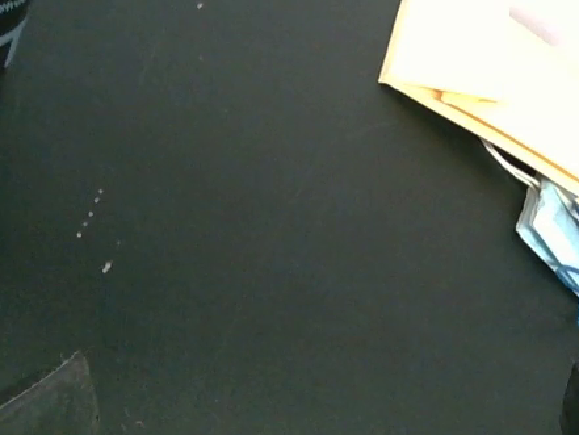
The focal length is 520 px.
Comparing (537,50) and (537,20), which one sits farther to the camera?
(537,20)

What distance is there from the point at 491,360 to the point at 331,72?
0.247 m

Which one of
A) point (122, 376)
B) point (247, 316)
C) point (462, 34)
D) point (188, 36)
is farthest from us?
point (462, 34)

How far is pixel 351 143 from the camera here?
1.250 feet

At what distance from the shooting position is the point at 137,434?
0.757 feet

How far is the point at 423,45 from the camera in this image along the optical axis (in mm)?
455

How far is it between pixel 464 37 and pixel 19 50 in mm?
362

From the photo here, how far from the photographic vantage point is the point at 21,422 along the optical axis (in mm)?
76

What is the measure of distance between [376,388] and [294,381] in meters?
0.055

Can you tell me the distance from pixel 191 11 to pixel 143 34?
0.047 m

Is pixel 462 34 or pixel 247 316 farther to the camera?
pixel 462 34

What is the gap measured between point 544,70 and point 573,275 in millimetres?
216

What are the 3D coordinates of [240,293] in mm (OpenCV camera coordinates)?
(-26, 41, 284)

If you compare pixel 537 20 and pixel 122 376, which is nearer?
pixel 122 376

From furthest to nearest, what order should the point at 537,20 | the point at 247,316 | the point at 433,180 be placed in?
the point at 537,20 > the point at 433,180 > the point at 247,316

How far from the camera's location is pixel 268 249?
0.305 metres

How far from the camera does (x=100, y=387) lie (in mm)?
232

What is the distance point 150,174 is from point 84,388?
20.4cm

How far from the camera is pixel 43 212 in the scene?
9.93 inches

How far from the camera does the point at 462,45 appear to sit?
454mm

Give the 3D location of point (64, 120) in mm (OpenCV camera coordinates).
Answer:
(-118, -51, 278)

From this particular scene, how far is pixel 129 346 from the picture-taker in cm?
24.5

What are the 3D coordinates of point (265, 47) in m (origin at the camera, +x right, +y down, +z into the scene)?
(-0.017, -0.124, 0.379)
